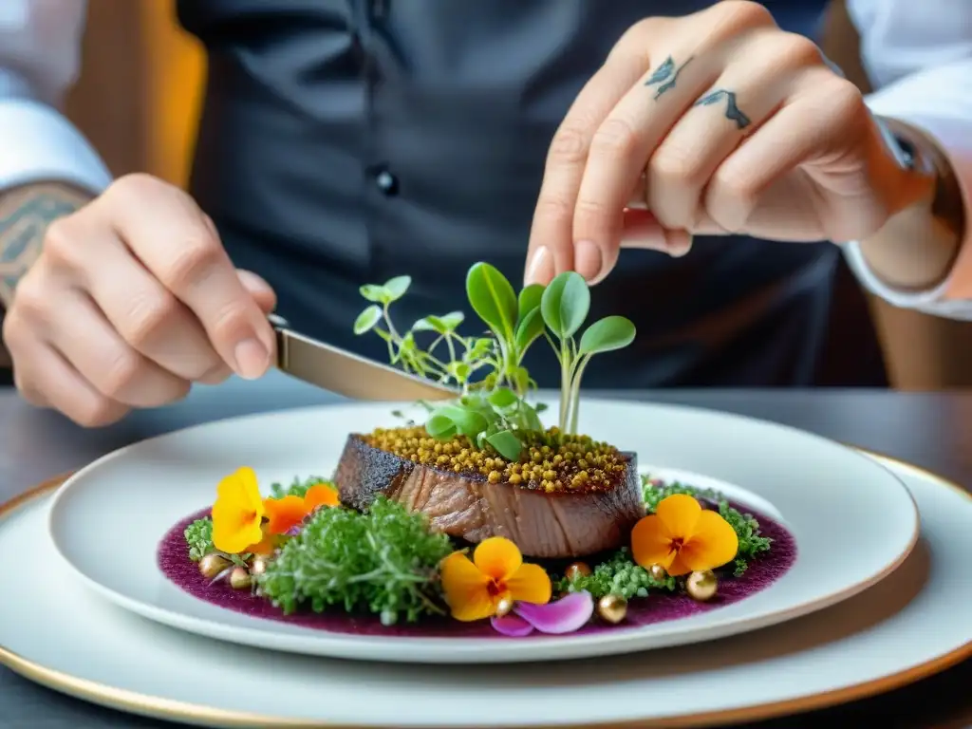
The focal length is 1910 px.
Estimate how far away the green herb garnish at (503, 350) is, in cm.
52.8
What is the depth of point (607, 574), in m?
0.483
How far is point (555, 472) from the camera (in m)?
0.503
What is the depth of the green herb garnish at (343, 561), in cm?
45.7
